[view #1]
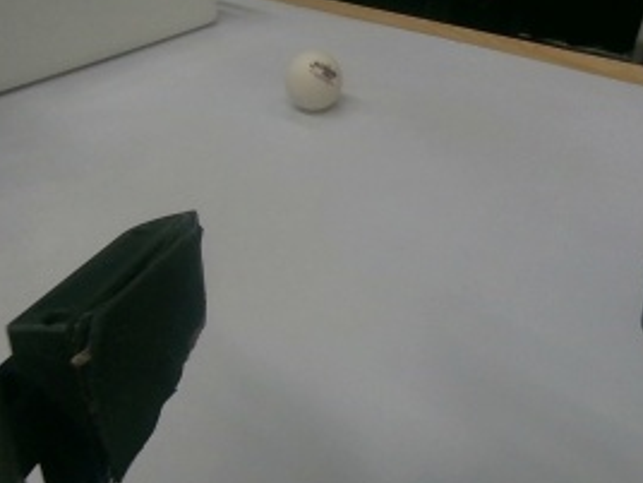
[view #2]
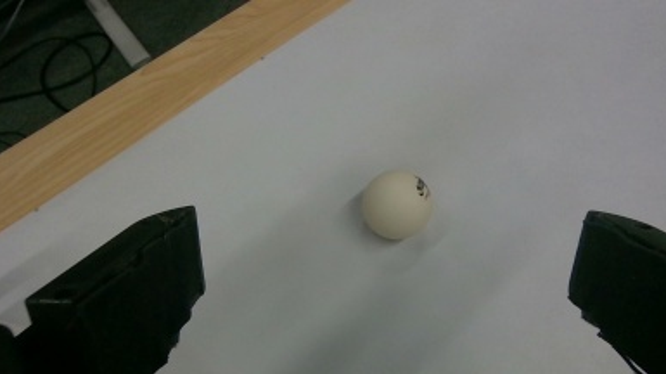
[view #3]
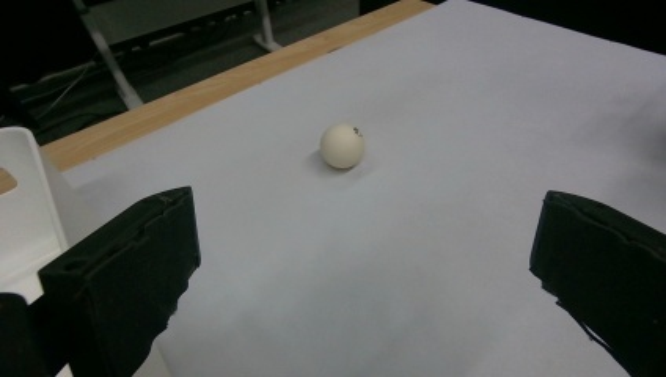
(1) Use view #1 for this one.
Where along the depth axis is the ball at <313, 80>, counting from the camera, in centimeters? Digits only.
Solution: 34.5
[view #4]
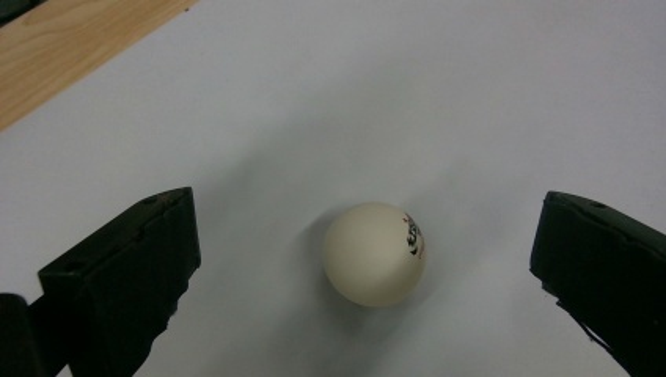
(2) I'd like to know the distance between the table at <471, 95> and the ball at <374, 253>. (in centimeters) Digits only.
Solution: 11.1
